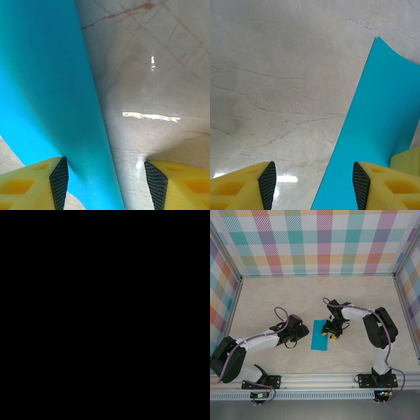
> What 3D move, in the hand's own frame, puts the fingertips on the sheet at (25,64)?
Left 2.9 cm / up 5.3 cm / back 0.5 cm
